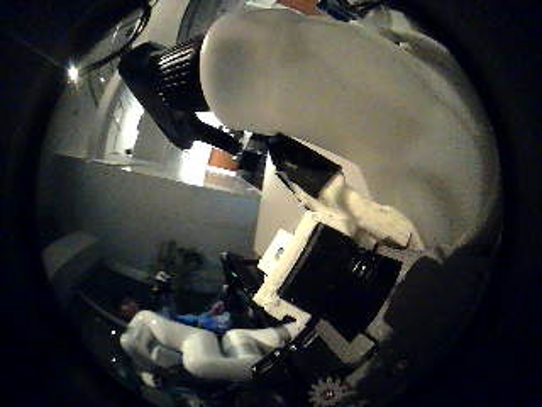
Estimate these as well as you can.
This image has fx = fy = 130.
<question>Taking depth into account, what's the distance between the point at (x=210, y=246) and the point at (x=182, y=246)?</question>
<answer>0.42 m.</answer>
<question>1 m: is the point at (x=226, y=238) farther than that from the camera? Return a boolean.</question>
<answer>True</answer>
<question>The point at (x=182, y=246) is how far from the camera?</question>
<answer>1.51 m.</answer>
